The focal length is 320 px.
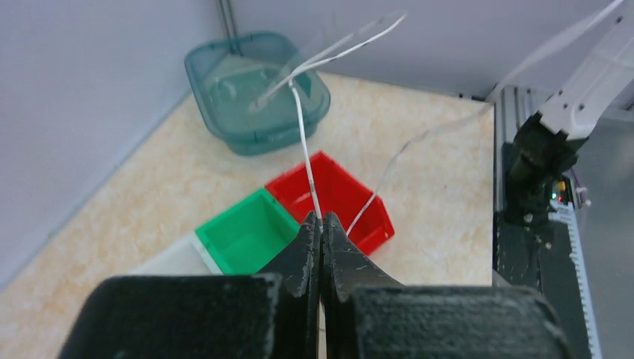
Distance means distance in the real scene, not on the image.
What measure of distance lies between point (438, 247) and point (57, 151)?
0.66 metres

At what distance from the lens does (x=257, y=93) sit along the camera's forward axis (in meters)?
0.78

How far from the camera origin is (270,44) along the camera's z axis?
2.675ft

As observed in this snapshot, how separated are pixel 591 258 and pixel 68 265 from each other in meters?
0.83

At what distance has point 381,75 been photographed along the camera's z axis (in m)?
0.88

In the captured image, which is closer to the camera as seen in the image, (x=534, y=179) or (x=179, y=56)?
(x=534, y=179)

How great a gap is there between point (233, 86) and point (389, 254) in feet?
1.83

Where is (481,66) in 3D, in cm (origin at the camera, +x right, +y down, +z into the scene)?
(38.4, -27.2, 77.5)

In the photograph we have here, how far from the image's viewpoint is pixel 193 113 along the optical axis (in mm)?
741

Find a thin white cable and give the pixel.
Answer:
(303, 134)

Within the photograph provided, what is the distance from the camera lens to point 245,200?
492mm

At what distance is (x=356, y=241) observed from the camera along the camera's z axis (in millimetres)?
529

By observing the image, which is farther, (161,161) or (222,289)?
(161,161)

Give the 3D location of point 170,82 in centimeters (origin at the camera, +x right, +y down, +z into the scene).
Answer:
(-35.7, -22.7, 75.2)

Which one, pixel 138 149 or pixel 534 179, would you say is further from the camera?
pixel 138 149

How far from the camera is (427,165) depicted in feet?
2.09

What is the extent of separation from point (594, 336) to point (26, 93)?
2.907 ft

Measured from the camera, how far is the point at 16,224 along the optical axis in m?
0.51
